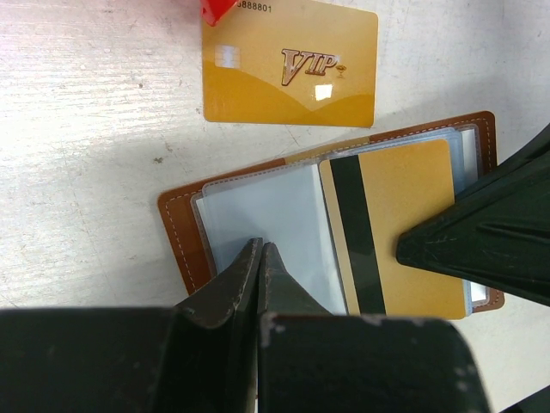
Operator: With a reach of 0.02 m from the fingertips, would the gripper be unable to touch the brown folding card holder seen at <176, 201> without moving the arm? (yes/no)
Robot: yes
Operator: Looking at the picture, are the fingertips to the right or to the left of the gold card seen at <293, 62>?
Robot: left
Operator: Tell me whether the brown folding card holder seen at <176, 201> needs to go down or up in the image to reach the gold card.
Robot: up
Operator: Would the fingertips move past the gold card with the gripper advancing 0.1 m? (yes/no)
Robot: yes
